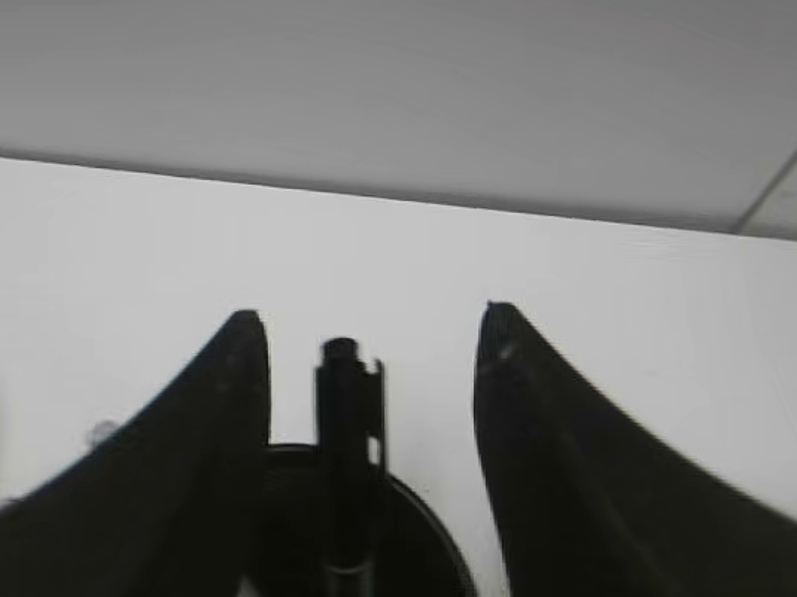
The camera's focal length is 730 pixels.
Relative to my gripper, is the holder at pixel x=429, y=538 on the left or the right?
right
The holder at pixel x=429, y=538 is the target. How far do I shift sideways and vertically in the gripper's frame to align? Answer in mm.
right: 11 millimeters / down: 49 millimeters
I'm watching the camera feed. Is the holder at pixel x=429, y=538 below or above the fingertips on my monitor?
below
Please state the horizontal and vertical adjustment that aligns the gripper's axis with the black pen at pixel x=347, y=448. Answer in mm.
left: 6 millimeters / down: 29 millimeters
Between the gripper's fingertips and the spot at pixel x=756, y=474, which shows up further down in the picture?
the spot at pixel x=756, y=474
